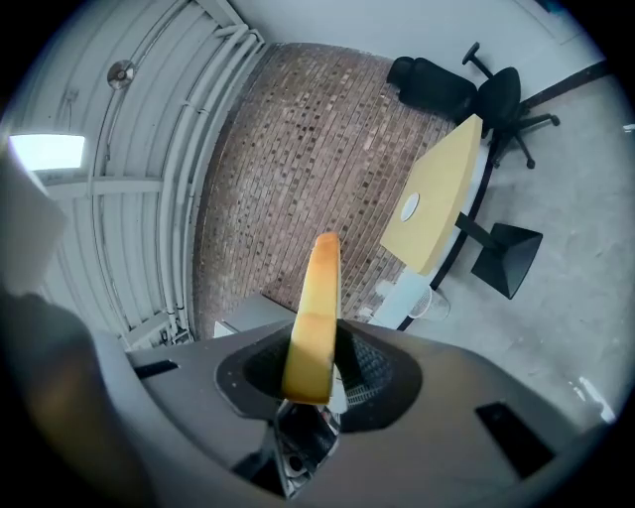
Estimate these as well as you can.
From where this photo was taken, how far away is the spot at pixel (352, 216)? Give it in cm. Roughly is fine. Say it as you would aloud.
one hundred twenty centimetres
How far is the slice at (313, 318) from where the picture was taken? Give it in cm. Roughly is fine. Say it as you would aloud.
nine centimetres
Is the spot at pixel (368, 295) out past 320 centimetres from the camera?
nope
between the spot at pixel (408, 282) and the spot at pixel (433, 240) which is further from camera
the spot at pixel (408, 282)
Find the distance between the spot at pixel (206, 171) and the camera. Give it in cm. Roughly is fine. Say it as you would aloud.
one hundred thirty-five centimetres
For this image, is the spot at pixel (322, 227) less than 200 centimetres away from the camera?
yep
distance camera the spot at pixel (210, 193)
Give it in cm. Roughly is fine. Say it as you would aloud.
one hundred forty-one centimetres
